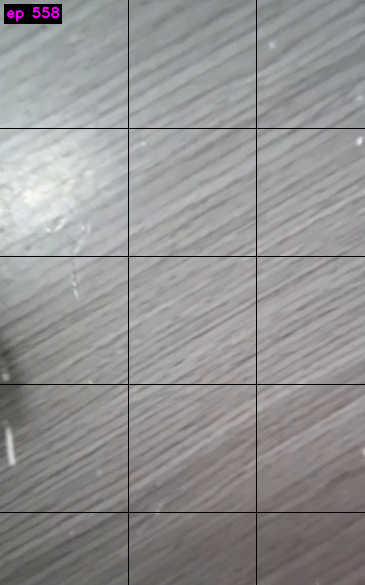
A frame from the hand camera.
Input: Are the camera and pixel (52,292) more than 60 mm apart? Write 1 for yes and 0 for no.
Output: 1
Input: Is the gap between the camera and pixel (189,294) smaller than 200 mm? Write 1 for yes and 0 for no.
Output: 1
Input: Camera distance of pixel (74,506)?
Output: 94 mm.
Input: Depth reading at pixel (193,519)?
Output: 96 mm.
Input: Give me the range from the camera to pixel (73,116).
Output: 112 mm.
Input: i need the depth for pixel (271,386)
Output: 103 mm.
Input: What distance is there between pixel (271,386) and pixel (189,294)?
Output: 28 mm.
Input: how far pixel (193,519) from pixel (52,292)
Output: 62 mm.
